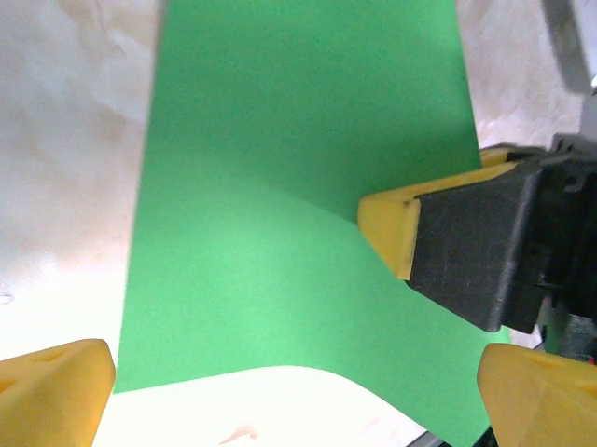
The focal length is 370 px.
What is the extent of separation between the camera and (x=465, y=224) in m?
0.125

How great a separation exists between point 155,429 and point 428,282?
0.134 meters

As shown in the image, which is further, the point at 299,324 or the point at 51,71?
the point at 299,324

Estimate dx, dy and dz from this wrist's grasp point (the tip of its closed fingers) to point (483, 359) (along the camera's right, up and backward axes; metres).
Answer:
(0.049, 0.000, 0.000)

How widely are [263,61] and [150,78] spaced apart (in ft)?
0.166

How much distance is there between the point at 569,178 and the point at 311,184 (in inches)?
4.00

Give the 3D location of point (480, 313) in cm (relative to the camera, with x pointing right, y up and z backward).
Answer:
(6.8, -3.1, -13.1)

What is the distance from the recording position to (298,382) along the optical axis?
8.51 inches

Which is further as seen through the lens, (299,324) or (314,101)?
(299,324)

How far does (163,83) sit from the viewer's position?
0.148 m

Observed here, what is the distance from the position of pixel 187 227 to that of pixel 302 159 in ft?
0.203

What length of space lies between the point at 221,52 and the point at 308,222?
0.284 feet

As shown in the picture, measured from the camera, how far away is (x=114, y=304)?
145 mm

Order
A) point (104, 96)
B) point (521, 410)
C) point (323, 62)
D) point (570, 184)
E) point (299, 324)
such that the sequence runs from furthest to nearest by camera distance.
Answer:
point (299, 324)
point (323, 62)
point (104, 96)
point (570, 184)
point (521, 410)

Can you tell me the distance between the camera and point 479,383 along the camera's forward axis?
0.096 metres

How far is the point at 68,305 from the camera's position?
0.135 metres

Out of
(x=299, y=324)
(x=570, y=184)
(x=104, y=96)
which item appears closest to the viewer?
(x=570, y=184)

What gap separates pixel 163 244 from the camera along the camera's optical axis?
155 mm

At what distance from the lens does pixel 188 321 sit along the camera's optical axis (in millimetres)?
167

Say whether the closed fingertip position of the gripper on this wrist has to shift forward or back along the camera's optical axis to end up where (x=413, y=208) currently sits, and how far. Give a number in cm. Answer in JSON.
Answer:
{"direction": "forward", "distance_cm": 3.8}

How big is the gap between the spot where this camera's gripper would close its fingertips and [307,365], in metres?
0.128

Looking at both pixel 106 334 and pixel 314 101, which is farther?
pixel 314 101

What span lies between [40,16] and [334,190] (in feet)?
0.433

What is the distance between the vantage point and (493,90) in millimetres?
340

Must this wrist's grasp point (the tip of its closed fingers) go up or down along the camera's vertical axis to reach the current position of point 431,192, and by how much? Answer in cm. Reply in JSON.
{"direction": "up", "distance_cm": 4.7}

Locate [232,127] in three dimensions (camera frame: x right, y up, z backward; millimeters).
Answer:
(-27, 45, -164)

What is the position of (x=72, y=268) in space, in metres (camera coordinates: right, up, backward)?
(-0.081, -0.016, -0.135)
